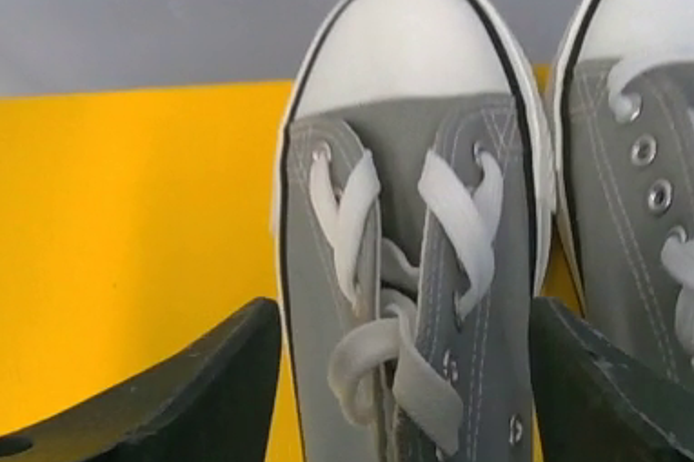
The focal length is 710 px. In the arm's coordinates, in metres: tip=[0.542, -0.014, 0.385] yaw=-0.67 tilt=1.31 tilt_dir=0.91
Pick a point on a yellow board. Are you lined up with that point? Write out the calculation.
Yellow board: at (40, 246)
Spot straight below the gripper: (405, 326)
Offset right in the picture ≈ -0.134 m
Offset up in the picture ≈ 0.052 m
Picture right, in the arm's axes = (cos(yaw), sin(yaw)) = (cos(-0.67), sin(-0.67)) = (0.784, -0.621)
Picture up, in the arm's axes = (-sin(yaw), cos(yaw)) = (0.621, 0.784)
Move = offset right × picture right + offset up × picture up = -0.134 × (0.784, -0.621) + 0.052 × (0.621, 0.784) = (-0.073, 0.124) m
Target = tip + move = (0.542, -0.014) + (-0.073, 0.124) = (0.469, 0.110) m
Length of the move = √((-0.073)² + 0.124²) = 0.144 m
Lined up (within 0.02 m)? 0.144 ≥ 0.02, so no
